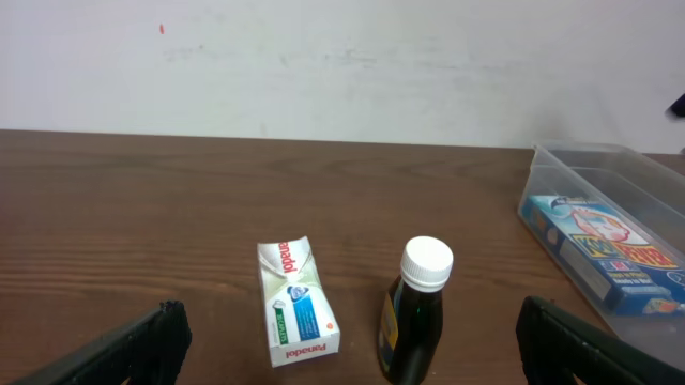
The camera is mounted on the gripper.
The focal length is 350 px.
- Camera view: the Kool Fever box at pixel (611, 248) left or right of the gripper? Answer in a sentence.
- Measured against the claw, the Kool Fever box at pixel (611, 248) lies right.
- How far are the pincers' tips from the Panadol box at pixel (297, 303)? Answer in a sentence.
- The separation between the fingertips and the Panadol box at pixel (297, 303) measures 18.3 cm.
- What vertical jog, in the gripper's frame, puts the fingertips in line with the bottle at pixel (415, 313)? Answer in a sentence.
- The gripper's vertical error to the bottle at pixel (415, 313), expressed in its own frame, is 9.0 cm down.
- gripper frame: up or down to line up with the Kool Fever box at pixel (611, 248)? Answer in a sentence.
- For pointing at the Kool Fever box at pixel (611, 248), the required vertical shift in the tool frame is down.
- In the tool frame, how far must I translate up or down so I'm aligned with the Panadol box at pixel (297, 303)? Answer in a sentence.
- For the arm to point straight at the Panadol box at pixel (297, 303), its up/down shift in the gripper frame is 12.2 cm down.
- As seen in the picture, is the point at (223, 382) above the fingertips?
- No.
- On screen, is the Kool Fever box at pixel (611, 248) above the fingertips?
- Yes.
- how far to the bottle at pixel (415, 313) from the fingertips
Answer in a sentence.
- The separation between the fingertips and the bottle at pixel (415, 313) measures 13.5 cm.
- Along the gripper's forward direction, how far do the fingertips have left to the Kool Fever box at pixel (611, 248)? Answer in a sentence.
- Along the gripper's pointing direction, the Kool Fever box at pixel (611, 248) lies ahead of the fingertips by 18.6 cm.
